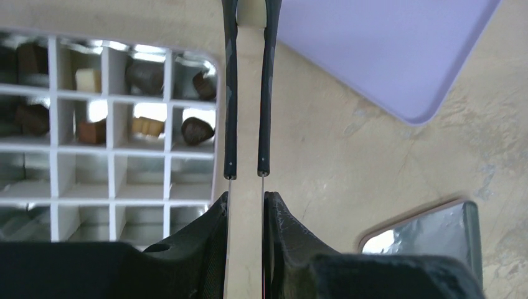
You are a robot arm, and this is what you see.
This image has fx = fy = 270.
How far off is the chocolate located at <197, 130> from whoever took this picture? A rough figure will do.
27cm.
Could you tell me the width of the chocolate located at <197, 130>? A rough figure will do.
3cm.
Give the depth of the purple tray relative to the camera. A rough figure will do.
32cm.
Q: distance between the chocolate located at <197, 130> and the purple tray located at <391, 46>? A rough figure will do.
25cm.
